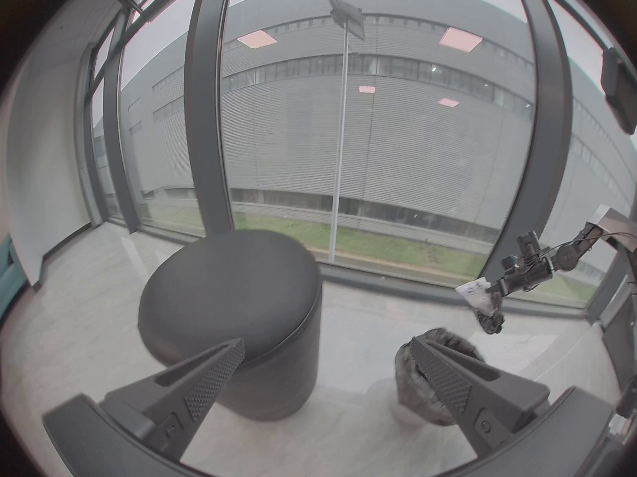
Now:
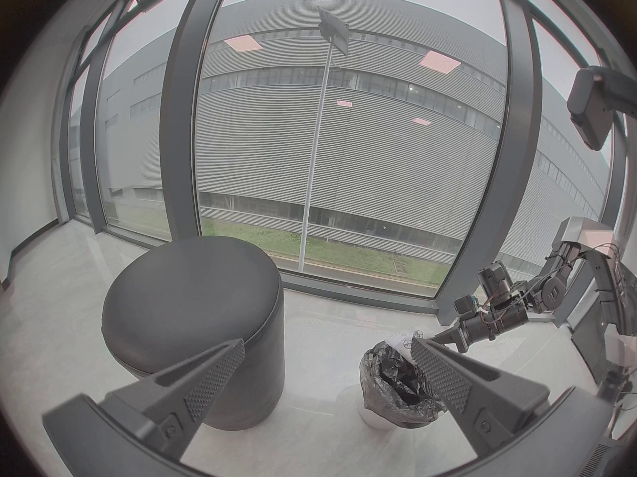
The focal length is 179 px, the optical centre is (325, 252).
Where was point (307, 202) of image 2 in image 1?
[336, 192]
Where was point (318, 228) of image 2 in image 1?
[348, 218]
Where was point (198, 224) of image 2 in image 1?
[230, 219]
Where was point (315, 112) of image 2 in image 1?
[338, 101]
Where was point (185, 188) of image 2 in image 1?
[216, 186]
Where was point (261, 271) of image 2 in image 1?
[298, 263]
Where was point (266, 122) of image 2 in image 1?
[289, 115]
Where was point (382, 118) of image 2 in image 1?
[408, 102]
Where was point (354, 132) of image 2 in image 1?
[380, 119]
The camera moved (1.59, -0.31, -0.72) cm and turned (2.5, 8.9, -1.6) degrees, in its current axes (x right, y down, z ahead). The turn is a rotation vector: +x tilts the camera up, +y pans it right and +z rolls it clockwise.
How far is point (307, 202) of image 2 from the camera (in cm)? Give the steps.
Same point in image 1: (336, 192)
Lens distortion: small
Without the rotation = (336, 192) rotated by (-2.5, -8.9, 1.6) degrees = (310, 200)
Shift in x = 310 - 307 = 3 px, too small to triangulate
Depth by eye ≈ 75.1 cm
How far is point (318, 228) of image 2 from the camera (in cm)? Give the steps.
Same point in image 1: (348, 218)
Lens distortion: small
Without the rotation = (348, 218) rotated by (-2.5, -8.9, 1.6) degrees = (321, 227)
Shift in x = 321 - 318 = 3 px, too small to triangulate
Depth by eye ≈ 80.3 cm
